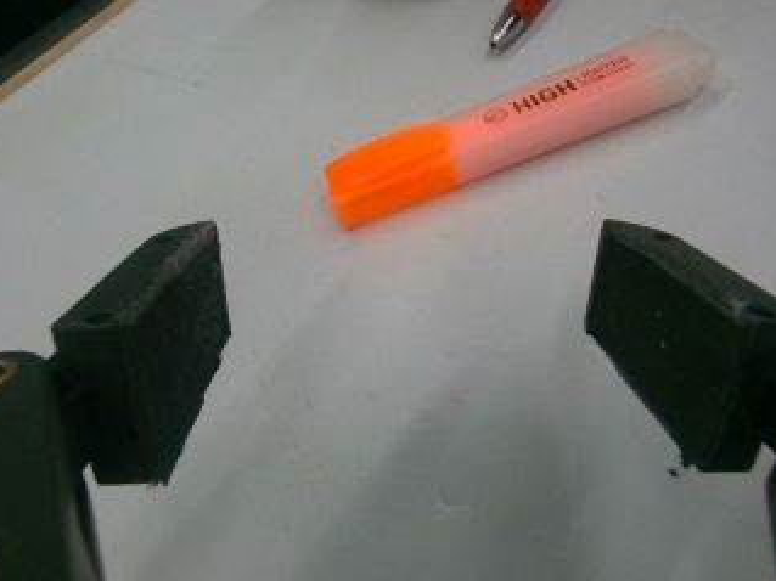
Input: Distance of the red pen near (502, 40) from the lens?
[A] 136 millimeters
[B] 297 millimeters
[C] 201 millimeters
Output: [C] 201 millimeters
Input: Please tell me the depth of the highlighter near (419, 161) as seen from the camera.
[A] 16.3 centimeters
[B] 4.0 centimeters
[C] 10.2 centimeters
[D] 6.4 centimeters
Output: [A] 16.3 centimeters
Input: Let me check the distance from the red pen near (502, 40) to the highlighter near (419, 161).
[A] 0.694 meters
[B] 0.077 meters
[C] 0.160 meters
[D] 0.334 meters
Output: [B] 0.077 meters
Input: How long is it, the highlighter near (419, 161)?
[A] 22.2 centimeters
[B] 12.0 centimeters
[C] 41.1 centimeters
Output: [B] 12.0 centimeters
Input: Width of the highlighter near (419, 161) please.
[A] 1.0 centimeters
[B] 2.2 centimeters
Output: [B] 2.2 centimeters
